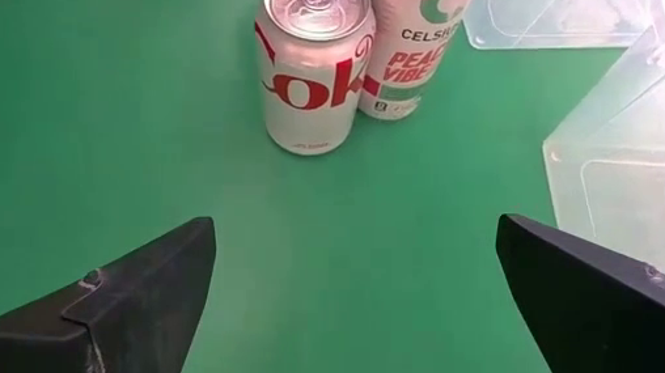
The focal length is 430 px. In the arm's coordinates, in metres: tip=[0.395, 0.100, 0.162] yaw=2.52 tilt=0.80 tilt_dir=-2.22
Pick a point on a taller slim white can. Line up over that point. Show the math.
Taller slim white can: pixel (424, 18)
Spot straight below the gripper: (333, 316)
Offset right in the image ~ 0.043 m
Offset up in the image ~ 0.139 m
Image right, in the arm's axes = (cos(yaw), sin(yaw)) = (cos(2.52), sin(2.52)) = (-0.813, 0.582)
Image up, in the arm's axes = (-sin(yaw), cos(yaw)) = (-0.582, -0.813)
Move = offset right * image right + offset up * image up = 0.043 * (-0.813, 0.582) + 0.139 * (-0.582, -0.813) = (-0.116, -0.088) m
Target = tip + move = (0.395, 0.100) + (-0.116, -0.088) = (0.279, 0.012) m
Length of the move = sqrt((-0.116)**2 + (-0.088)**2) = 0.146 m
Lined up to begin with (within 0.02 m)? 0.146 >= 0.02, so no
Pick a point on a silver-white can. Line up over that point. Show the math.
Silver-white can: pixel (312, 54)
Spot straight below the gripper: (333, 316)
Offset right in the image ~ -0.016 m
Offset up in the image ~ 0.110 m
Image right, in the arm's axes = (cos(yaw), sin(yaw)) = (cos(2.52), sin(2.52)) = (-0.813, 0.582)
Image up, in the arm's axes = (-sin(yaw), cos(yaw)) = (-0.582, -0.813)
Move = offset right * image right + offset up * image up = -0.016 * (-0.813, 0.582) + 0.110 * (-0.582, -0.813) = (-0.051, -0.099) m
Target = tip + move = (0.395, 0.100) + (-0.051, -0.099) = (0.344, 0.001) m
Length of the move = sqrt((-0.051)**2 + (-0.099)**2) = 0.111 m
Lined up to begin with (within 0.02 m)? 0.111 >= 0.02, so no
